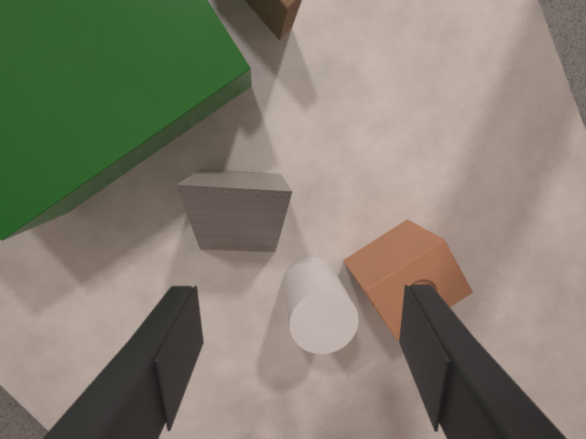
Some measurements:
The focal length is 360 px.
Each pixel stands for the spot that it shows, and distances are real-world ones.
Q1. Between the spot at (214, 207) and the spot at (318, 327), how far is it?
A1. 10 centimeters

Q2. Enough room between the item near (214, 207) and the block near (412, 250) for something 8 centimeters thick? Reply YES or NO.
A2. NO

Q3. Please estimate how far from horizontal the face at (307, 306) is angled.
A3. 0 deg

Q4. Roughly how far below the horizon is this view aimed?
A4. 75 deg

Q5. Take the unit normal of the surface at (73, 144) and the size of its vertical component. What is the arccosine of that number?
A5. 0 deg

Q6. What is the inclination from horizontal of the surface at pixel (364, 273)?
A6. 90 deg

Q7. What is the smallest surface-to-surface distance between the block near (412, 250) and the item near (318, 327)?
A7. 1 centimeter

